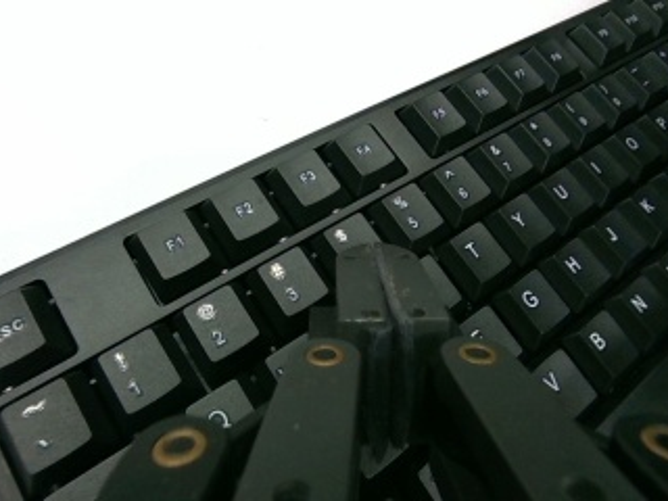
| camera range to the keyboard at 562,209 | 13.1 cm |
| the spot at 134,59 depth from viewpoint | 15.2 cm |
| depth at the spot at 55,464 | 8.4 cm |
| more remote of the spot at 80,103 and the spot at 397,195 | the spot at 80,103 |
